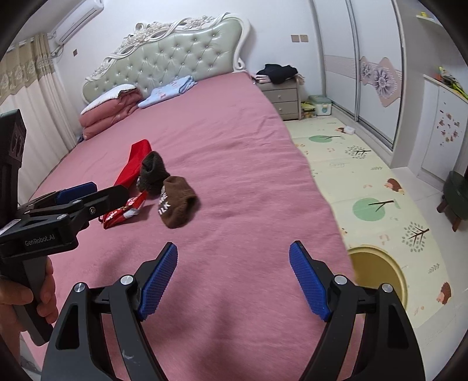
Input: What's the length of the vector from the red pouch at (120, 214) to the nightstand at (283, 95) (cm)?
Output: About 165.3 centimetres
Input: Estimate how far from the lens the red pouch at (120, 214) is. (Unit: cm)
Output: About 25.5 centimetres
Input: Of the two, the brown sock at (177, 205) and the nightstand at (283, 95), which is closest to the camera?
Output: The brown sock
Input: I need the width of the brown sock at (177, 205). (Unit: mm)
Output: About 58 millimetres
